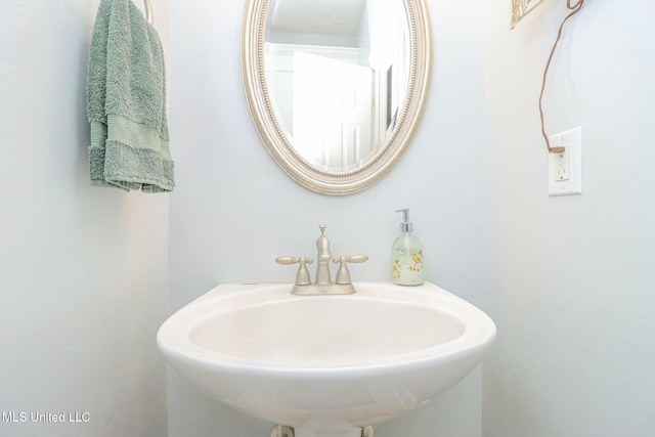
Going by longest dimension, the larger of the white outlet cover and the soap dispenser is the soap dispenser.
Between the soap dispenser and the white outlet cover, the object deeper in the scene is the soap dispenser.
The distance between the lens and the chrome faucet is 956 mm.
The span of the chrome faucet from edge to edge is 205 mm.
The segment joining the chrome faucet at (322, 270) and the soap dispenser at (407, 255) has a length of 205 mm.
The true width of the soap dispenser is 70 mm.
